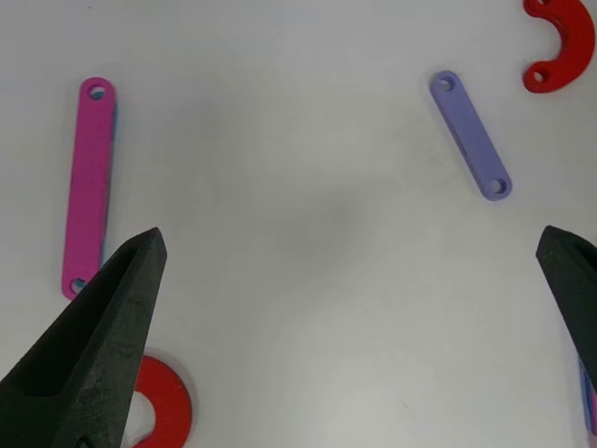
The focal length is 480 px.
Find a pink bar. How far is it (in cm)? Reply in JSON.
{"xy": [96, 92], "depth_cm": 28.0}
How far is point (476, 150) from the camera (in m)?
0.295
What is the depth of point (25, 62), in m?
0.290
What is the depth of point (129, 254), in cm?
10.8
